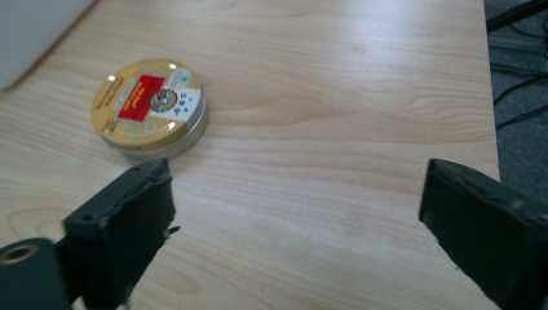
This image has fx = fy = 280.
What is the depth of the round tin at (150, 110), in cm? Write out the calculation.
Physical size ≈ 6.7 cm
Edge pixels: (96, 129), (203, 93)
Size in pixels = √((203 − 96)² + (129 − 93)²) = 113 px
Depth = focal length × physical size / size in pixels = 280 × 6.7 / 113 = 16.6 cm
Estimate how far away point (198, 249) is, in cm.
15.1
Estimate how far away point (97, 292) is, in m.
0.06
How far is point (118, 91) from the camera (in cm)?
17.8
